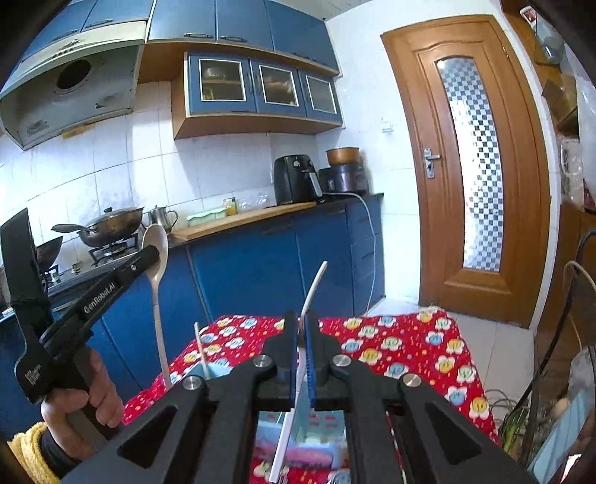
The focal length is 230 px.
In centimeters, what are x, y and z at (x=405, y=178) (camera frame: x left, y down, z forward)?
(-67.7, -50.9, 127.7)

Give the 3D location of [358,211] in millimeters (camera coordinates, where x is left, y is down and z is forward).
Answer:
(-357, -280, 1309)

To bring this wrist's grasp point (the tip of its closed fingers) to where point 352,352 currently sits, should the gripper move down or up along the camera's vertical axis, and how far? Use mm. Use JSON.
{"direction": "down", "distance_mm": 132}

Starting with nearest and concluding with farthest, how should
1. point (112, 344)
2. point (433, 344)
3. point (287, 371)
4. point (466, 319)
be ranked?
point (287, 371) → point (433, 344) → point (112, 344) → point (466, 319)

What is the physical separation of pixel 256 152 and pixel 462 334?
67.70 inches

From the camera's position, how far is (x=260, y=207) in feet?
3.76

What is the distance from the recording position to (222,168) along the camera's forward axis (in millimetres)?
1242

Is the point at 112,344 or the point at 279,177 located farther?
the point at 279,177

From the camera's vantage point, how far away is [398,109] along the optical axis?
111.6cm

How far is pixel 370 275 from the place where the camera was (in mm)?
1486

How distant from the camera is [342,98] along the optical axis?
1358 millimetres

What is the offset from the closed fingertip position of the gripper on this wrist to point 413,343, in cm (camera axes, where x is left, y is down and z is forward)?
(-21.0, 12.0, 23.4)

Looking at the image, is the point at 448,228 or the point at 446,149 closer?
the point at 446,149

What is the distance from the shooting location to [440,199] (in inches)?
44.87

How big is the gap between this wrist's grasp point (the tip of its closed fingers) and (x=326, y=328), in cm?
36.1

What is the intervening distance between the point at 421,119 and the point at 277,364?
1487 mm

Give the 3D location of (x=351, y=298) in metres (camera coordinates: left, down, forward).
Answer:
(-0.322, 0.242, 1.370)

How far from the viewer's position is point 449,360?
294 mm

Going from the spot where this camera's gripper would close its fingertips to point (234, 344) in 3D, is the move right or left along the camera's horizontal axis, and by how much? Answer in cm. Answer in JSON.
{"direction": "left", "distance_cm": 14.0}

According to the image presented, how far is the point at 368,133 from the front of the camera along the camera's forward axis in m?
1.34

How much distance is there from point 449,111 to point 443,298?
3.878ft

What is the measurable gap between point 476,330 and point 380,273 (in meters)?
0.80

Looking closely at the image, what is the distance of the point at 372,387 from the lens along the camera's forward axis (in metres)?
0.06

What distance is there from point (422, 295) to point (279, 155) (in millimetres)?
1400

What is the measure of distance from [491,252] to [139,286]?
1688 mm

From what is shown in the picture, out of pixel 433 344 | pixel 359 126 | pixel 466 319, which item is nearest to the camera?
pixel 433 344

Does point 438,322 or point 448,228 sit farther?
point 448,228
